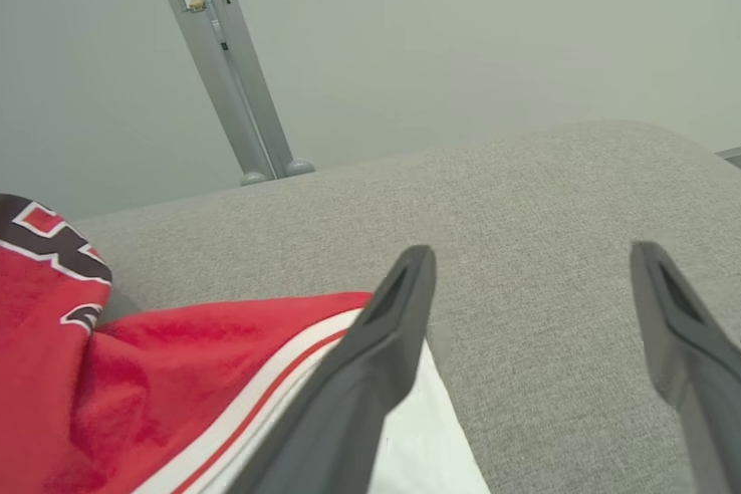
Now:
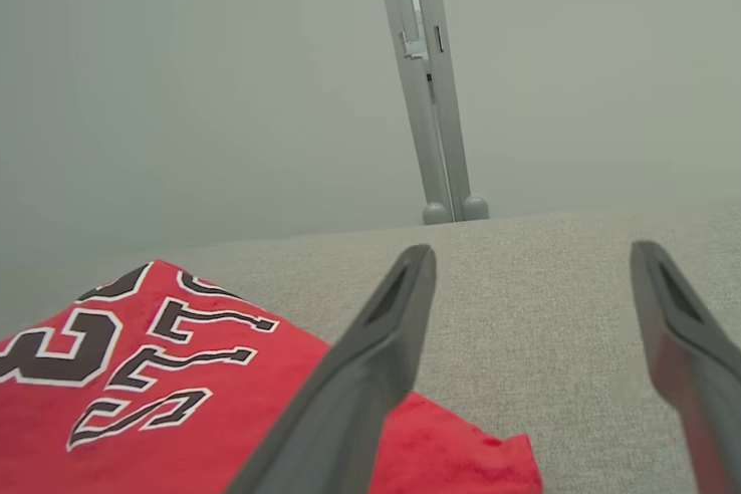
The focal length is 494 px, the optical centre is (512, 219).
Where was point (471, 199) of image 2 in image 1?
[295, 163]
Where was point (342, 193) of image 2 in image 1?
[141, 173]
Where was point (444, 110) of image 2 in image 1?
[243, 69]
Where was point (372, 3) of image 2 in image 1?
out of view
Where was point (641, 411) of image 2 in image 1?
hidden
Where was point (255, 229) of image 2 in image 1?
hidden
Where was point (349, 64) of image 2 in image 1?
[118, 24]
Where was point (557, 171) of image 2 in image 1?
[383, 125]
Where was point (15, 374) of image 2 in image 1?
out of view
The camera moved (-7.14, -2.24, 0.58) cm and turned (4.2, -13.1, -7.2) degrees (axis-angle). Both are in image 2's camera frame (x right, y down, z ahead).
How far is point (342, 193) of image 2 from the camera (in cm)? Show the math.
In image 1: (141, 173)
Lens distortion: too large to triangulate
Depth by eye: about 72.8 cm
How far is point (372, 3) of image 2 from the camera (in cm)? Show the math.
In image 1: out of view, so can't triangulate
Depth by eye: about 60.7 cm
